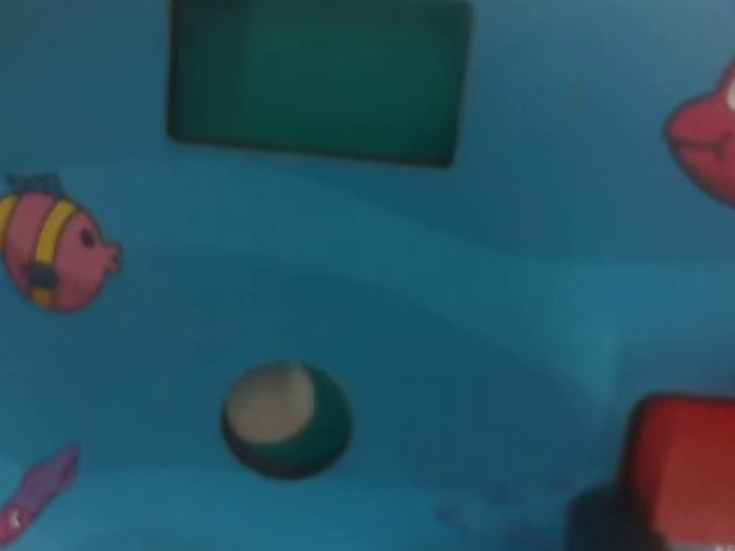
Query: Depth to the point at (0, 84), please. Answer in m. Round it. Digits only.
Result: 0.11
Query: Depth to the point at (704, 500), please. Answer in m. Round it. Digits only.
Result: 0.12
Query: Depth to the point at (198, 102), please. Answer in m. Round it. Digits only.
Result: 0.11
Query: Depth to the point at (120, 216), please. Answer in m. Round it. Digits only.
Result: 0.11
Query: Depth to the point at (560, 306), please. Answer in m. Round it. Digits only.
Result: 0.12
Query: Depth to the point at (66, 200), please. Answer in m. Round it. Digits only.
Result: 0.11
